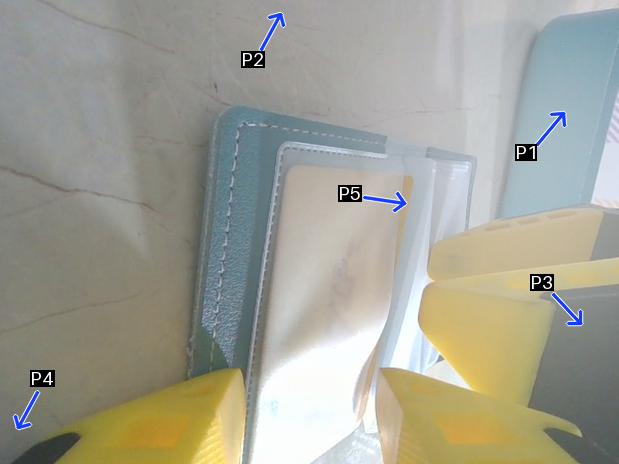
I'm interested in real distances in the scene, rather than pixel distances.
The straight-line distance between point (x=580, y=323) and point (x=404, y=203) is 2 in.
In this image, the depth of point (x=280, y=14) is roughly 3 in.
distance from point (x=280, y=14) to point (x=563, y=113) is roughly 8 in
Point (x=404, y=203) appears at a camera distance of 5 in.
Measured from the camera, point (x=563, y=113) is 9 in away.
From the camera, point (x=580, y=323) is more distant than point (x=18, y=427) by 1 in.
